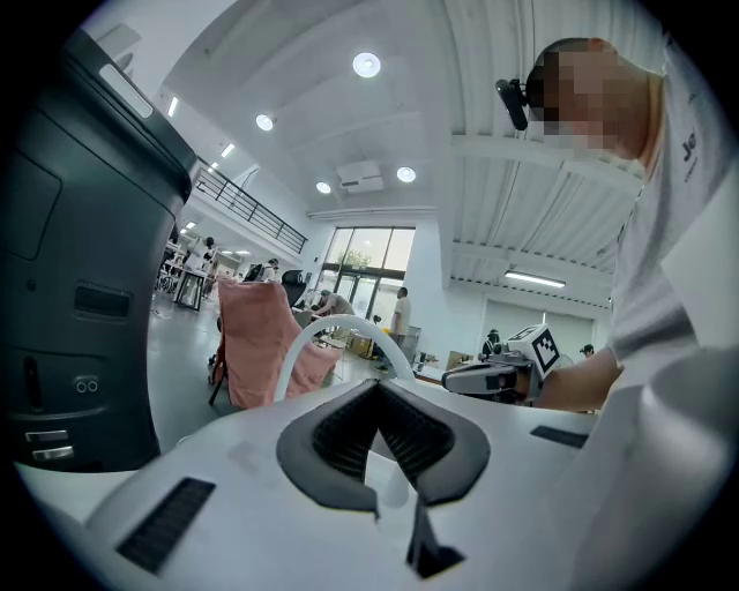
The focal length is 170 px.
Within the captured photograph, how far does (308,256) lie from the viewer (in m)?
5.754

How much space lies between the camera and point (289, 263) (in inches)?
205.41

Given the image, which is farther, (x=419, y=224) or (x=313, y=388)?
(x=419, y=224)

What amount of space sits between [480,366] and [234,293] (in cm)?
84.8

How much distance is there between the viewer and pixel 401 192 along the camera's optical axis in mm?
4700

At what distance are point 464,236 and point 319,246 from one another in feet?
15.345

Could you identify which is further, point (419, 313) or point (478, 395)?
point (419, 313)

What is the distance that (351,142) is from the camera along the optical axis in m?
3.367

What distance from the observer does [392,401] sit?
87 mm

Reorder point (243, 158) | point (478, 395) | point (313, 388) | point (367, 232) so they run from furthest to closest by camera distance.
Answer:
point (367, 232) → point (243, 158) → point (313, 388) → point (478, 395)

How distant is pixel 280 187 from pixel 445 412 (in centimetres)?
621.3

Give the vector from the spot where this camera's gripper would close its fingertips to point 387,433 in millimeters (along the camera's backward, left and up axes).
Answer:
(21, -1, -32)

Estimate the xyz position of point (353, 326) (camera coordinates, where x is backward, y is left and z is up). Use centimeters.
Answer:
(-19.8, 2.2, -3.7)

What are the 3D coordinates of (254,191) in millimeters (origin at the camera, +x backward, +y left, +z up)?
(-3860, 3278, 2881)

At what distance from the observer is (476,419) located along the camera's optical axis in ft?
0.179

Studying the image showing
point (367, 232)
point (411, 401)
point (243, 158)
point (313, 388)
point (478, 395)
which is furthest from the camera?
point (367, 232)

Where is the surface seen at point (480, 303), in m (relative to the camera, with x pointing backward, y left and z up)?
(-4.036, -2.768, -0.218)

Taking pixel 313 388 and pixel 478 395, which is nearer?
pixel 478 395

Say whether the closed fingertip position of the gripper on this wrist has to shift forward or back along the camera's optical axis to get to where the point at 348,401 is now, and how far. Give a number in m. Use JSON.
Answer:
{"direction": "back", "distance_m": 0.034}

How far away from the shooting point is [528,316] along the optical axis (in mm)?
3549

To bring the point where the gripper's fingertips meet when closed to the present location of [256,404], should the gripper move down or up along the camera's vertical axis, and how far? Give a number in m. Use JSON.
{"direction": "down", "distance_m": 0.421}

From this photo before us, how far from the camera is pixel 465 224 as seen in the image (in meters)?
2.428

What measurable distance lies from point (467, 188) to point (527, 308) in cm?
377.4

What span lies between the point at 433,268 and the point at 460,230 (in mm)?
2084

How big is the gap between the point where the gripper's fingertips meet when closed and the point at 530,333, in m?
0.253

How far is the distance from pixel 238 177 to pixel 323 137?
2.529m

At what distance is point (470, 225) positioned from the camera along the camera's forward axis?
7.924 feet
